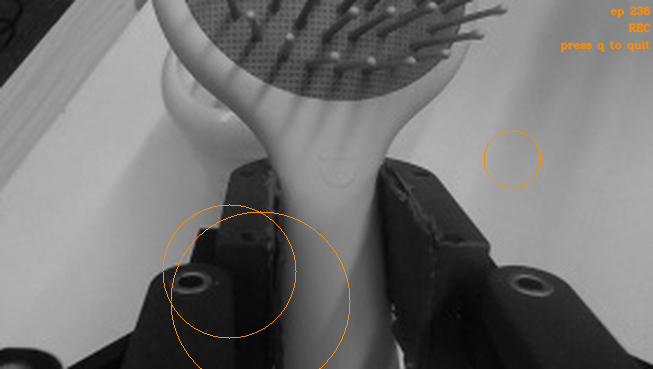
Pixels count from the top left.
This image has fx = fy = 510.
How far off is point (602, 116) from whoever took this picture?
about 337 millimeters
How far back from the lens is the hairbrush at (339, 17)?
about 92 millimeters
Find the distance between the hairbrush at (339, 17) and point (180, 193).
about 270 millimeters
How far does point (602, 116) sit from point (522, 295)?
about 311 millimeters
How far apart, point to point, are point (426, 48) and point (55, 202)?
about 327 millimeters
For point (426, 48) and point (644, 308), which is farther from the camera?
point (644, 308)
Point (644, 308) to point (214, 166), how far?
about 240 millimeters
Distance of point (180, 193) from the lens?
about 340 millimeters
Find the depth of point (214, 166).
about 274 millimeters
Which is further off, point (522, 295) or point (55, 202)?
point (55, 202)
